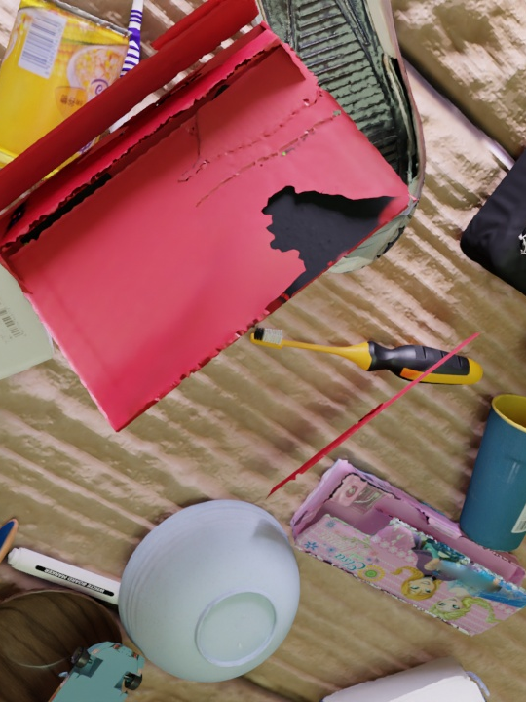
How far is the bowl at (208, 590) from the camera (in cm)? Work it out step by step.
Edges: (118, 590), (300, 590)
True size ≈ 14.5 cm
Size in the image = 300 - 118 = 182 px
Focal length ≈ 890 px
Depth = focal length · true size / size in the image = 890 · 14.5 / 182 = 70.9 cm
